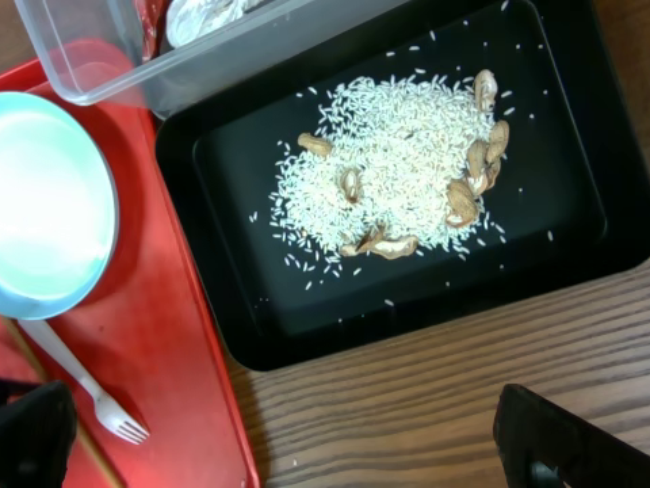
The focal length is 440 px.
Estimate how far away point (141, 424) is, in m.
0.374
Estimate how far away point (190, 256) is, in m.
0.308
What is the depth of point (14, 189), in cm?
37.1
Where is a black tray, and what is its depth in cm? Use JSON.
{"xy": [576, 168], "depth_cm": 27.3}
